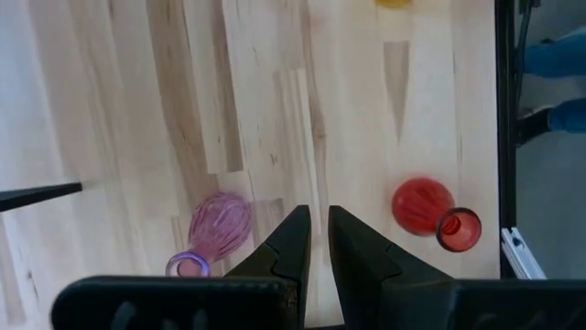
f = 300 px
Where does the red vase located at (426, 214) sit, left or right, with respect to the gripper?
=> right
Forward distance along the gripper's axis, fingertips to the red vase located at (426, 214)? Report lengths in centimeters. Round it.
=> 20
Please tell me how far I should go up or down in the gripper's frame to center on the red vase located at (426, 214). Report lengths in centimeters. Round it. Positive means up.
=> -11
